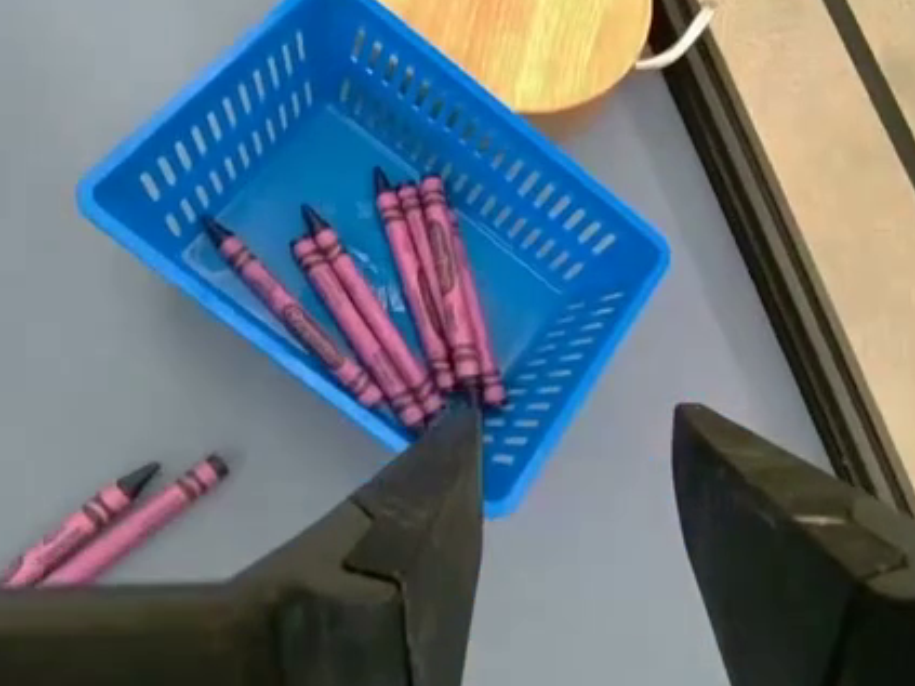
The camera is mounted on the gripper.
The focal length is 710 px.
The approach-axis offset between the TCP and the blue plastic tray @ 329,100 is 19.1 cm.
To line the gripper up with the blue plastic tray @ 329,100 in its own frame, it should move 8.0 cm to the left and 4.3 cm up.
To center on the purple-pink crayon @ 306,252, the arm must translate left.
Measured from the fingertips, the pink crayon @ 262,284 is 17.0 cm away.
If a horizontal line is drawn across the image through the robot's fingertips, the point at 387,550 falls below it.
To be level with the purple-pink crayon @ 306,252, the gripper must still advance 15.0 cm.
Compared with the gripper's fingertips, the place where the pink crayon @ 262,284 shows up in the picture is higher.
